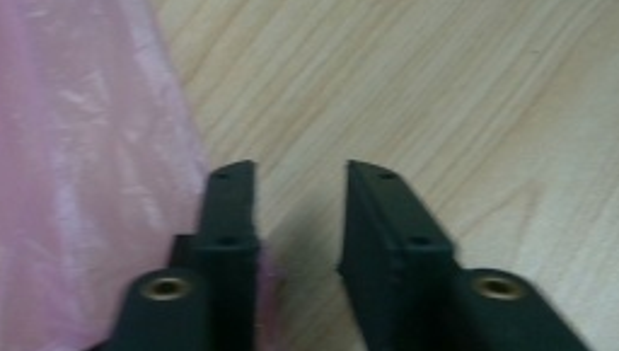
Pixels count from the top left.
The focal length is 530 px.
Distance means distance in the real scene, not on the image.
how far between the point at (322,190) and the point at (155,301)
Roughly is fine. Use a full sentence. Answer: The actual distance between the point at (322,190) and the point at (155,301) is close to 6 centimetres.
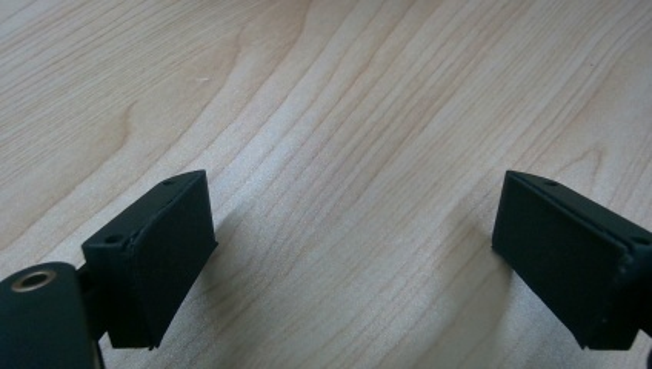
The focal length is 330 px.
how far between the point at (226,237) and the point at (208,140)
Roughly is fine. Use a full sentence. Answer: The actual distance between the point at (226,237) and the point at (208,140) is close to 4 centimetres.
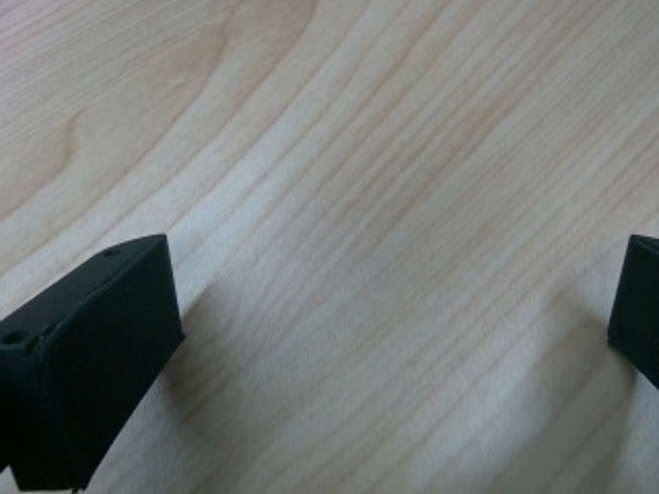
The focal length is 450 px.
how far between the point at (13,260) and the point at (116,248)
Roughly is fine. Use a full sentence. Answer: The actual distance between the point at (13,260) and the point at (116,248) is close to 5 centimetres.
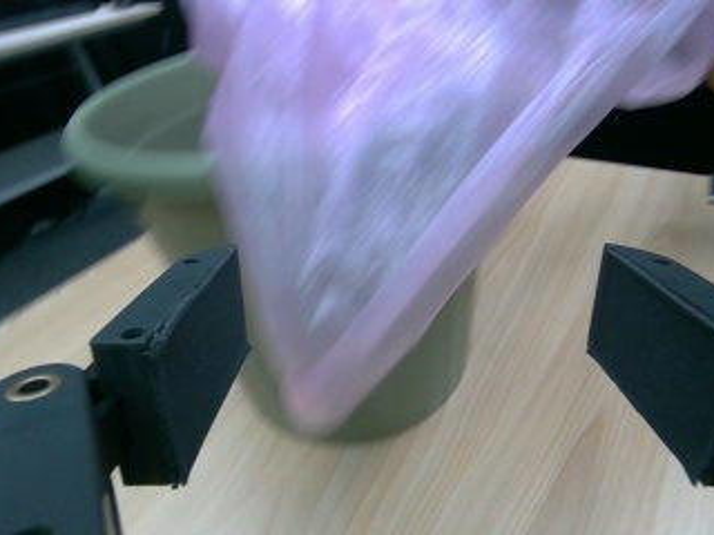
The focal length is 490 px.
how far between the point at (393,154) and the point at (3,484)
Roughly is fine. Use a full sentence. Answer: The actual distance between the point at (393,154) and the point at (3,484) is close to 9 centimetres.
